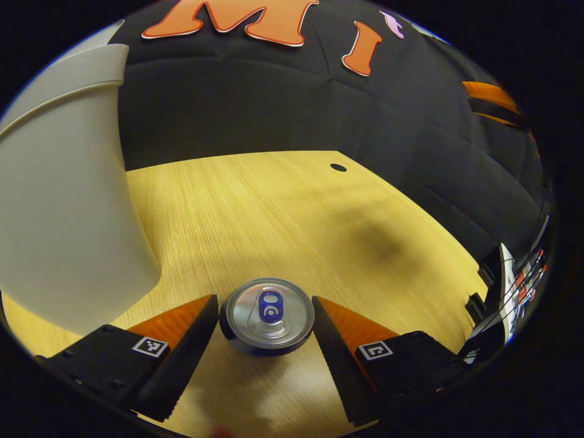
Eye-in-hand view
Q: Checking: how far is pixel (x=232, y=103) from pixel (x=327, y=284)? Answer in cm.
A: 47.9 centimetres.
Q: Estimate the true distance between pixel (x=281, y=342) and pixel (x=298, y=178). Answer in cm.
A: 44.8 centimetres.
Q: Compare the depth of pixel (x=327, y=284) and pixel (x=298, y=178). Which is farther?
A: Pixel (x=298, y=178).
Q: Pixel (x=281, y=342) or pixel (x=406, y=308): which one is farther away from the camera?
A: Pixel (x=406, y=308).
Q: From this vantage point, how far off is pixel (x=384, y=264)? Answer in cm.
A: 32.3 centimetres.
